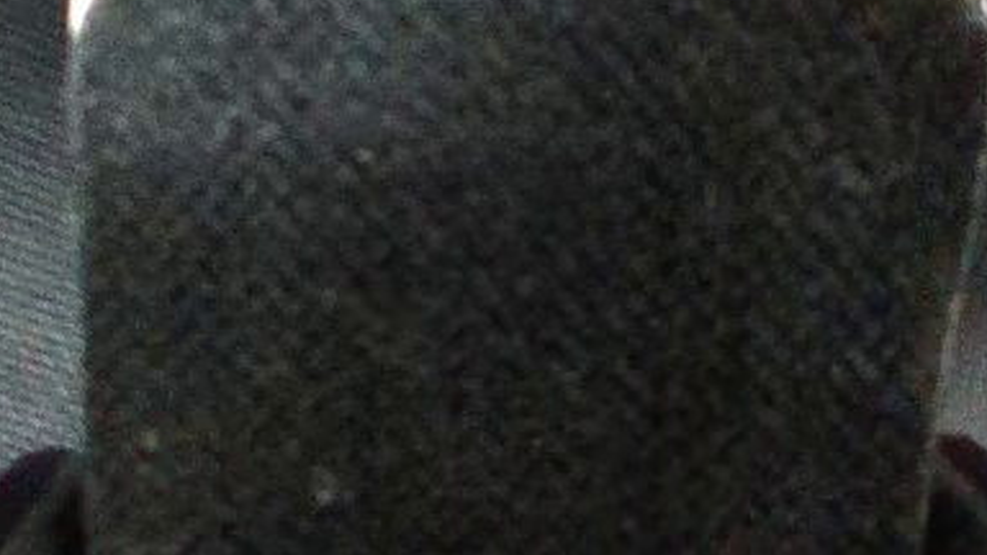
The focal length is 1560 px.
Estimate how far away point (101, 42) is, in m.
0.091
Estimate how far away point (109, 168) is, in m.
0.093
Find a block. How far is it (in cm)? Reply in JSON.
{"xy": [523, 217], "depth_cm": 9.4}
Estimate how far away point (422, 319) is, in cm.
9.6
